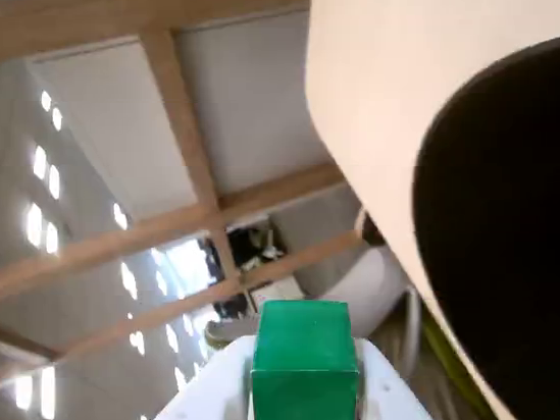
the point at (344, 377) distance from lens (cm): 9.1
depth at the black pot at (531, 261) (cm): 16.7
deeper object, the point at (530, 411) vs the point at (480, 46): point at (480, 46)
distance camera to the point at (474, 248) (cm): 16.1
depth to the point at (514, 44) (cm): 19.7
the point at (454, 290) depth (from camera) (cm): 15.9
